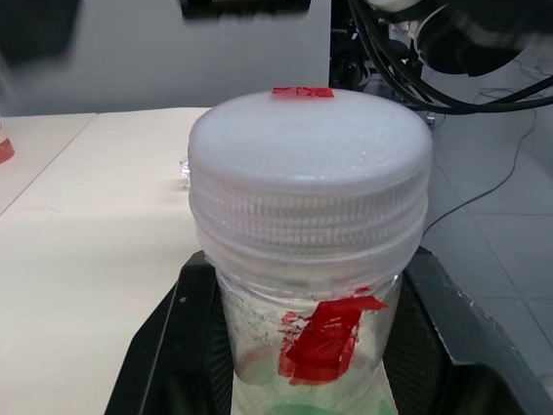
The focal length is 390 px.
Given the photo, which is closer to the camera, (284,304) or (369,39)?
(284,304)

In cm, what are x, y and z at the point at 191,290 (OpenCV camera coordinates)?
(-1.5, 1.5, 6.7)

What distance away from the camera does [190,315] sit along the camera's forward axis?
0.062 metres

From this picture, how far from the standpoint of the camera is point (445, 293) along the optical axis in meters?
0.066

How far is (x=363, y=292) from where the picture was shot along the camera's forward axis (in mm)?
59

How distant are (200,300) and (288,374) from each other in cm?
2.0

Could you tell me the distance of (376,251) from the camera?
0.056 m

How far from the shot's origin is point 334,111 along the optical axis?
67mm

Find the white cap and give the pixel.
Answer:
(309, 164)

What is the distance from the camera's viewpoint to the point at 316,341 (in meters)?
0.061

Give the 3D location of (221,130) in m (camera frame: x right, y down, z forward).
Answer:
(-0.009, -0.012, 0.062)

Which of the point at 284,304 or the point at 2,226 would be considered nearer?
the point at 284,304

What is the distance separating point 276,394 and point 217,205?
0.127 feet

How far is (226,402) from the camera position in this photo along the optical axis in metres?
0.067

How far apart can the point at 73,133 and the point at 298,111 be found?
22.98 inches

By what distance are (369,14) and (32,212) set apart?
14.50 inches

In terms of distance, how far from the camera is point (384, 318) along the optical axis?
0.216ft
